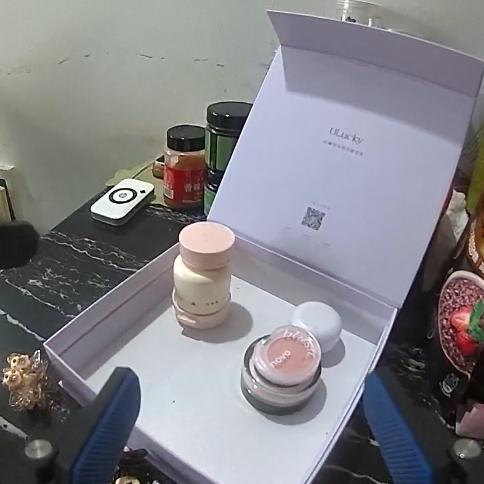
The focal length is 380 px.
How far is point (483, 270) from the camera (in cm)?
28.2
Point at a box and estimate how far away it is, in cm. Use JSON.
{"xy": [334, 185], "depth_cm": 35.5}
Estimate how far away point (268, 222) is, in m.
0.384
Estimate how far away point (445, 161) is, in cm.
31.1
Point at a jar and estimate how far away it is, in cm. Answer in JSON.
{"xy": [184, 172], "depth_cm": 49.7}
